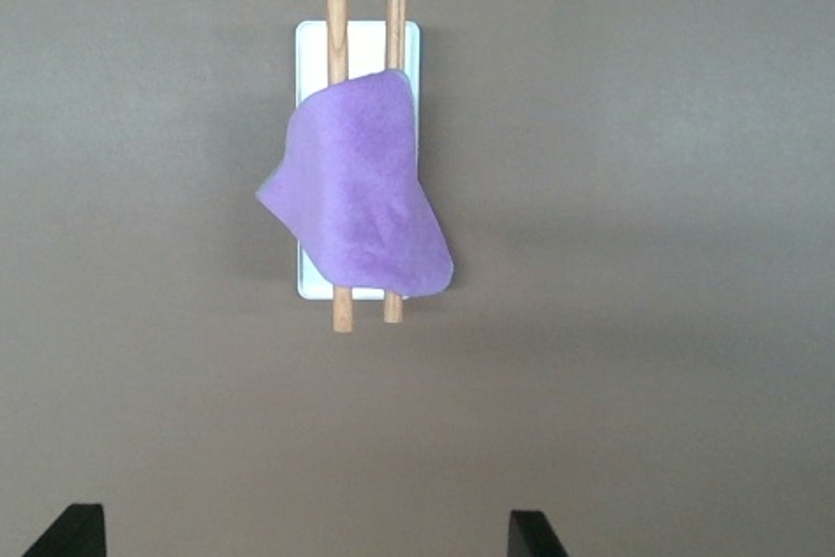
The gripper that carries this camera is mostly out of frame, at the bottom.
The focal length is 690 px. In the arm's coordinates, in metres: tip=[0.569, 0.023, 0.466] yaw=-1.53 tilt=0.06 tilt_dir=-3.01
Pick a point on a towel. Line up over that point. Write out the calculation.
Towel: at (356, 203)
Spot straight below the gripper: (336, 305)
Error right in the picture ~ 0.016 m
Error up in the picture ~ 0.074 m
Picture right, in the arm's axes = (cos(yaw), sin(yaw)) = (cos(-1.53), sin(-1.53)) = (0.041, -0.999)
Picture up, in the arm's axes = (-sin(yaw), cos(yaw)) = (0.999, 0.041)
Move = error right * picture right + error up * picture up = 0.016 * (0.041, -0.999) + 0.074 * (0.999, 0.041) = (0.075, -0.013) m
Goal = tip + move = (0.569, 0.023) + (0.075, -0.013) = (0.644, 0.010) m
Length of the move = sqrt(0.075**2 + (-0.013)**2) = 0.076 m
Lined up before moving (within 0.02 m)? 0.076 >= 0.02, so no
